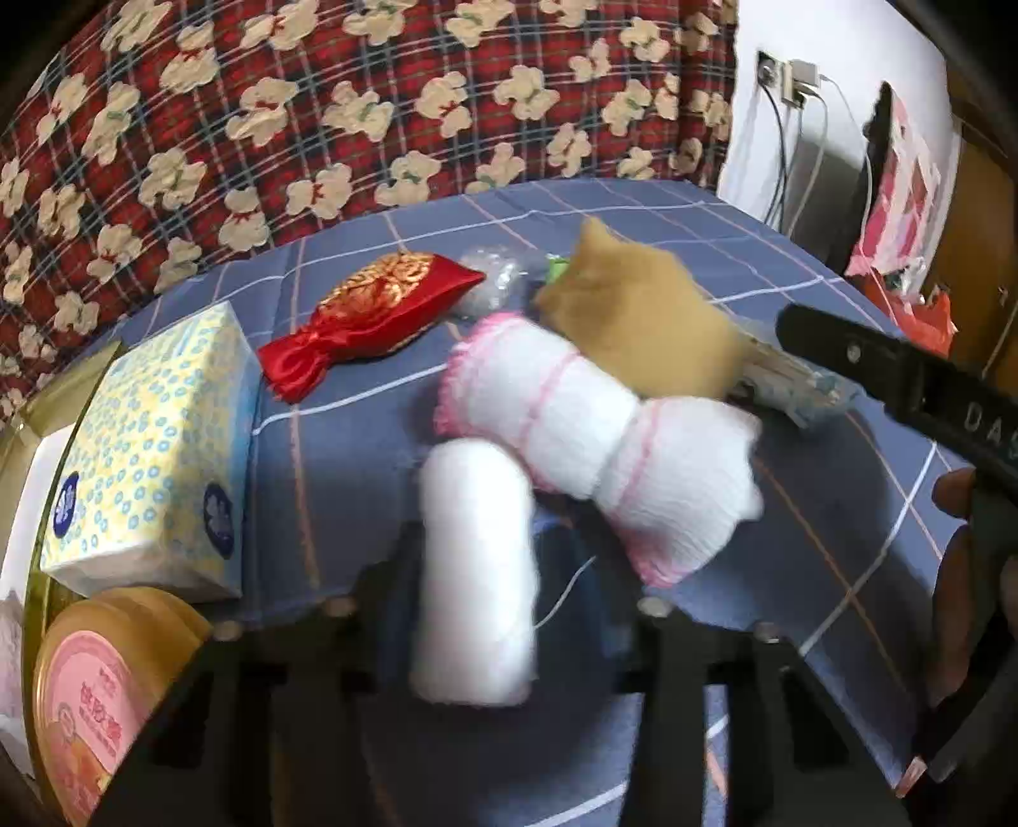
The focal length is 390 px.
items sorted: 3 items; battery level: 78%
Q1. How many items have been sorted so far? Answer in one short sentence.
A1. So far, 3 items have been sorted.

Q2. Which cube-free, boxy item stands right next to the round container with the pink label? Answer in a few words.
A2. a patterned tissue box

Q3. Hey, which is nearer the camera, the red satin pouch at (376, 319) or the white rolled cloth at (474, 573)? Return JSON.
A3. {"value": "white rolled cloth"}

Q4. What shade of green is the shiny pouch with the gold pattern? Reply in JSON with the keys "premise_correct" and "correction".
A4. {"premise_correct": false, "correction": "The shiny pouch with the gold pattern is red, not green."}

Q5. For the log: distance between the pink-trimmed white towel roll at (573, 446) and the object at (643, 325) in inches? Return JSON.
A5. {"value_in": 1.6}

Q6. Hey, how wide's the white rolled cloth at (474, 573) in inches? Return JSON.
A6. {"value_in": 1.2}

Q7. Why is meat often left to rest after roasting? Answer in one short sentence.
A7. Resting helps the meat keep its juices when it is cut.

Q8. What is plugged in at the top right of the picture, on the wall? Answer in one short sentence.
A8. Plugs with cables are in the wall outlets there.

